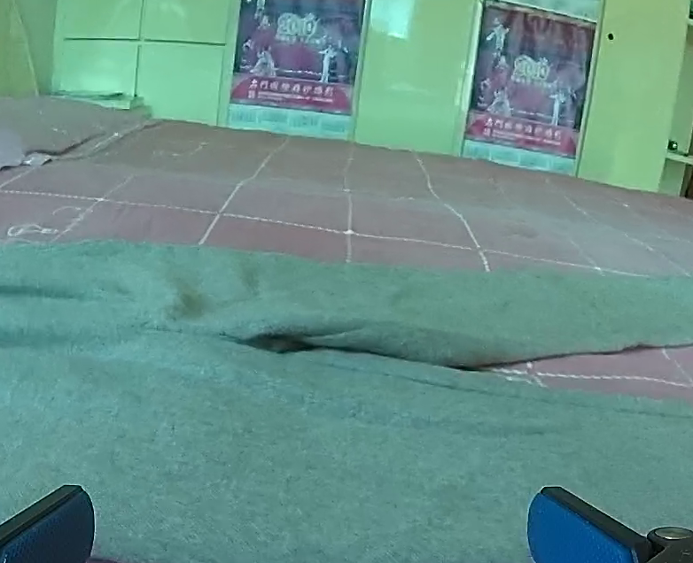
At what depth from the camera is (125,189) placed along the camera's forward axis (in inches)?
32.90

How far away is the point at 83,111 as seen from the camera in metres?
1.397

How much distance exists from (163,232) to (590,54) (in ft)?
5.914

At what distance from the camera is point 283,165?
118.4cm

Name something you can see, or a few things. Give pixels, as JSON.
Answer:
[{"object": "bed", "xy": [402, 200]}]

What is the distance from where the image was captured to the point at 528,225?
94.7 cm

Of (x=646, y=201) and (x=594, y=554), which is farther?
(x=646, y=201)

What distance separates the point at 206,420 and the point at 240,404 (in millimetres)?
31

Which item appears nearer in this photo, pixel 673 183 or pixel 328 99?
pixel 328 99

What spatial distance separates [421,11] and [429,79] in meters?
0.224

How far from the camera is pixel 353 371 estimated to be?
434 millimetres

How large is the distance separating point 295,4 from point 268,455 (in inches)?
75.15

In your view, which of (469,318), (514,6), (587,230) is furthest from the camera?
(514,6)

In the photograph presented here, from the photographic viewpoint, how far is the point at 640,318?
0.644 m

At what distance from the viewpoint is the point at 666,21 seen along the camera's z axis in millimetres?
1977

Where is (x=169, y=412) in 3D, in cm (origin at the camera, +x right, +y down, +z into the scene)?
(-9.6, 7.0, 34.9)

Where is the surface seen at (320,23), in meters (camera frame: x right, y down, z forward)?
(-0.075, -0.814, 1.999)

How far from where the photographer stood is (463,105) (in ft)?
6.868
